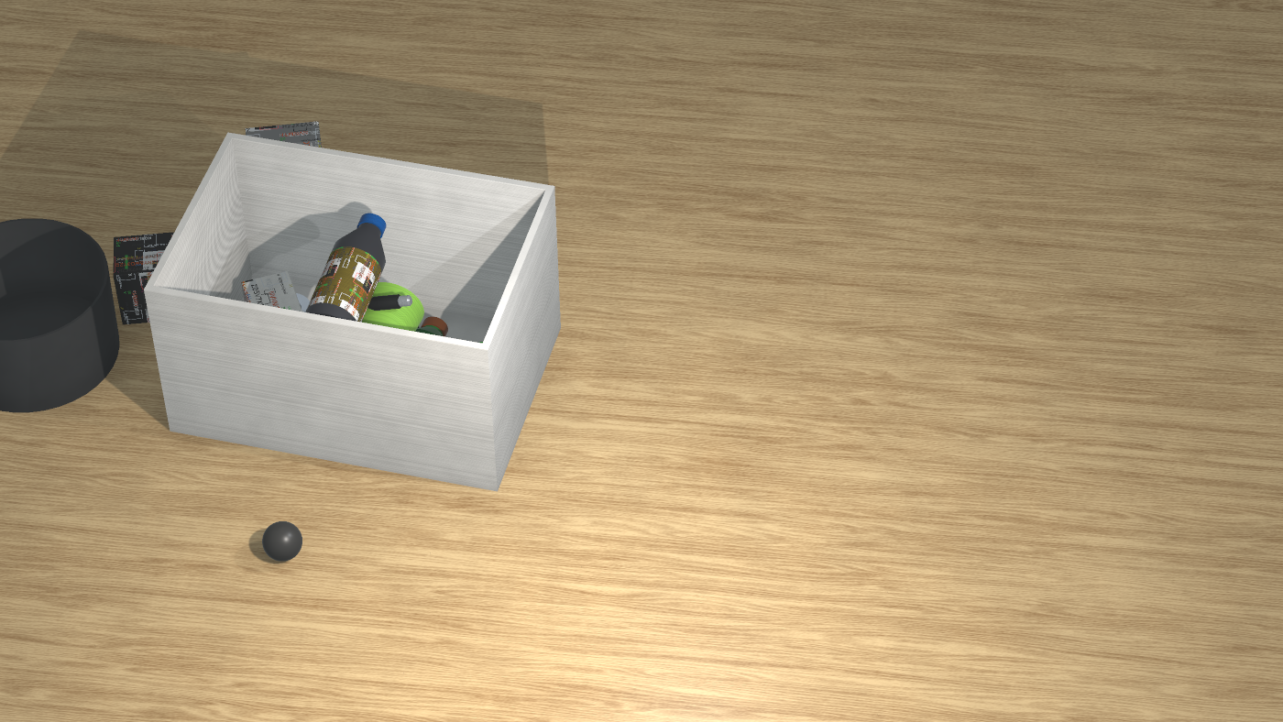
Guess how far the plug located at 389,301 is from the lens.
about 3.18 m

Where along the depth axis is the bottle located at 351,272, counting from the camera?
about 3.16 m

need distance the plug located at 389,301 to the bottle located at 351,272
about 0.06 m

